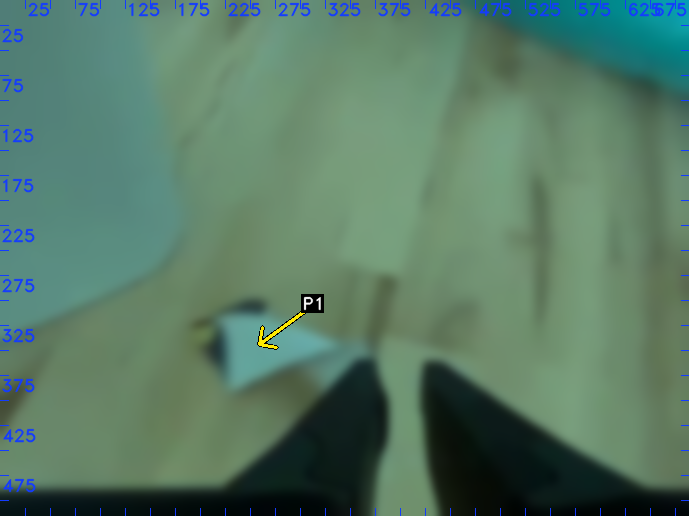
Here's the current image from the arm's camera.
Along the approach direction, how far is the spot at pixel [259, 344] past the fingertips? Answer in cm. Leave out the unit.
10.8
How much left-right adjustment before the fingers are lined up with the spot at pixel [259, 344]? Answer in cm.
left: 5.2
